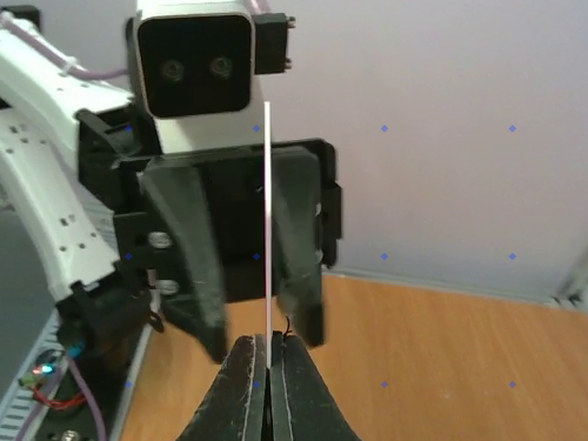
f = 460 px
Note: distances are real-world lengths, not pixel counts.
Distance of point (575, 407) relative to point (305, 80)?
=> 57.9 cm
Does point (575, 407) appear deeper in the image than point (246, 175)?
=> Yes
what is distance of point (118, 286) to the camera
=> 45.9 cm
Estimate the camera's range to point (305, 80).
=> 65.2 cm
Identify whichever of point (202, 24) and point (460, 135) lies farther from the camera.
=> Point (460, 135)
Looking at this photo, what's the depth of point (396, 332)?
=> 69.8 cm
